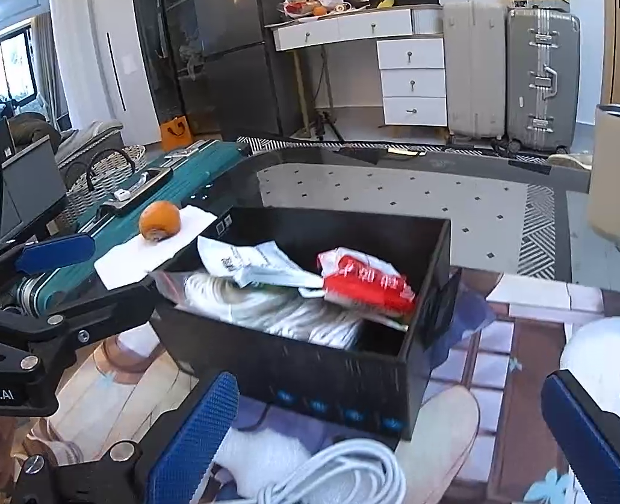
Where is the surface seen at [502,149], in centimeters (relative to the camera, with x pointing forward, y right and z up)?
(156.2, 90.5, 51.6)

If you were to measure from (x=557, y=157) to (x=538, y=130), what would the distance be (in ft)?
1.03

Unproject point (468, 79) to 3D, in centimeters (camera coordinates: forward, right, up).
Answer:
(152.3, 72.0, 84.8)

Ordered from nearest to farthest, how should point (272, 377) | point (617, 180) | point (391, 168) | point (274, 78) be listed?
1. point (272, 377)
2. point (617, 180)
3. point (391, 168)
4. point (274, 78)

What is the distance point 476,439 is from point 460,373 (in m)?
0.05

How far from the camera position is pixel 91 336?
12.8 centimetres

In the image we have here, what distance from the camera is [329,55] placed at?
2.26 metres

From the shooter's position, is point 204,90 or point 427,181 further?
point 204,90

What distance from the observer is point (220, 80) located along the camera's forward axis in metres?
2.24

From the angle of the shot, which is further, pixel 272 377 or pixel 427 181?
pixel 427 181

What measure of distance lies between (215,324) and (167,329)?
0.183 ft

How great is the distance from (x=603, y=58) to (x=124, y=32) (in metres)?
3.54

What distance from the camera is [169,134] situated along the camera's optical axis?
2602 mm

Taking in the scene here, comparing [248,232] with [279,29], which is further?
[279,29]

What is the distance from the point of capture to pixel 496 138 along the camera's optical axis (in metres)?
1.62

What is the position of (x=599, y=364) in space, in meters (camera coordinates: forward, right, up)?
(0.179, 0.187, -0.074)

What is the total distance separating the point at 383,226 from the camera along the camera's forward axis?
0.809 ft

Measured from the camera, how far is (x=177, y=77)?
2546mm

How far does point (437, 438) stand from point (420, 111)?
1.86 meters

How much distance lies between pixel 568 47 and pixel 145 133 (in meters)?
3.24

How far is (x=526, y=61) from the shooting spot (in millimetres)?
1298

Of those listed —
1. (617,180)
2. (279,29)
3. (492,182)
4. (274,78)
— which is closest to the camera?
(617,180)

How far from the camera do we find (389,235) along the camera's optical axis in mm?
248
